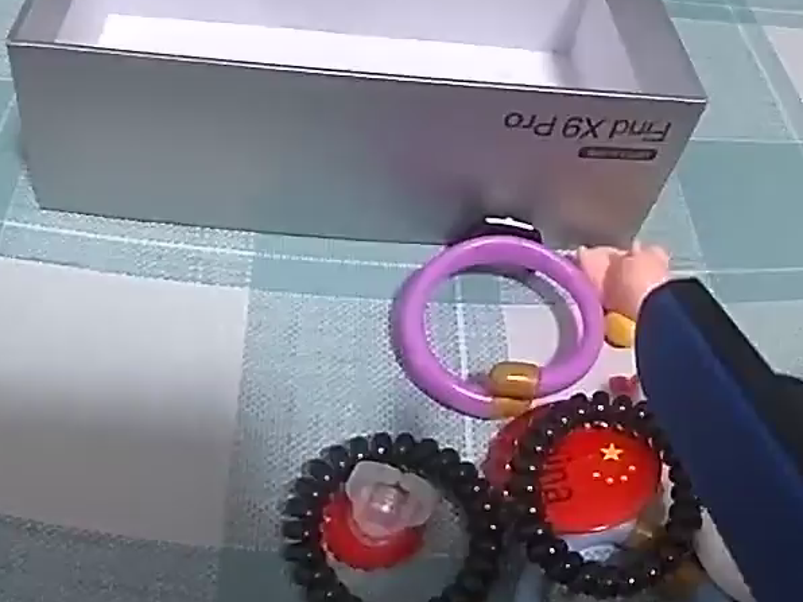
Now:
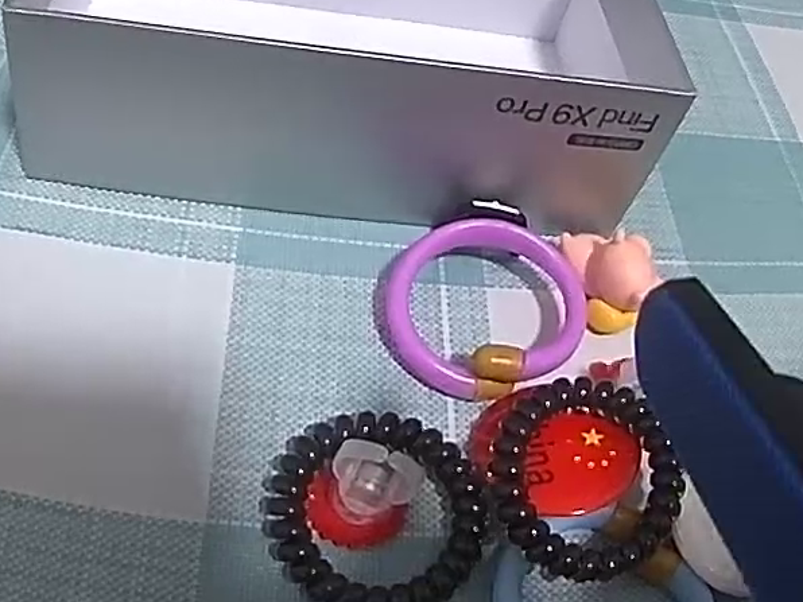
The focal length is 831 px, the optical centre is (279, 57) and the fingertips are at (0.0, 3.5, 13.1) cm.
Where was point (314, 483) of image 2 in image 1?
[329, 505]
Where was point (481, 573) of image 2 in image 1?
[500, 592]
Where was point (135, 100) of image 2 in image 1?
[142, 128]
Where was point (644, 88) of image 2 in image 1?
[654, 97]
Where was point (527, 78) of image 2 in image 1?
[534, 93]
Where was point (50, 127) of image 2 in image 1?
[61, 158]
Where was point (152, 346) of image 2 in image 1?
[166, 373]
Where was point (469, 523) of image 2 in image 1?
[487, 542]
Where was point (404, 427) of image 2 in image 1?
[420, 448]
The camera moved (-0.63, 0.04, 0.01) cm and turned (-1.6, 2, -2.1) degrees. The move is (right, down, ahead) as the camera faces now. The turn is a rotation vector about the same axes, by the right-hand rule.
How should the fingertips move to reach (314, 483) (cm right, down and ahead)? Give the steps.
Match in image 1: (329, 505)
Lens distortion: large, but it has little effect on this depth
Without the rotation = (329, 505) rotated by (1.6, -2, 2.1) degrees = (284, 476)
Disparity in x = 284 - 314 = -30 px
Pixels from centre = 284 - 279 = 5 px
Depth = (focal length * move right - pixels from centre * move ahead) / disparity = (831 * (-0.63) - 5 * 0.01) / (-30) = (-523.53 - 0.05) / (-30) = -523.58 / (-30) = 17.5 cm
Right of the camera ≈ 0.8 cm
Down from the camera ≈ 9.9 cm
From the fingertips = (right, down, depth) - fingertips = (0.8, 9.9, 17.5) - (0.0, 3.5, 13.1) = (0.8, 6.4, 4.4) cm
Between the fingers? no
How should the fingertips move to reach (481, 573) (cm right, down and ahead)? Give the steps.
Match in image 1: (500, 592)
Lens distortion: large, but it has little effect on this depth
Without the rotation = (500, 592) rotated by (1.6, -2, 2.1) degrees = (447, 563)
Disparity in x = 447 - 481 = -34 px
Pixels from centre = 447 - 279 = 168 px
Depth = (focal length * move right - pixels from centre * move ahead) / disparity = (831 * (-0.63) - 168 * 0.01) / (-34) = (-523.53 - 1.68) / (-34) = -525.21 / (-34) = 15.4 cm
Right of the camera ≈ 4.5 cm
Down from the camera ≈ 11.4 cm
From the fingertips = (right, down, depth) - fingertips = (4.5, 11.4, 15.4) - (0.0, 3.5, 13.1) = (4.5, 7.9, 2.3) cm
Between the fingers? no
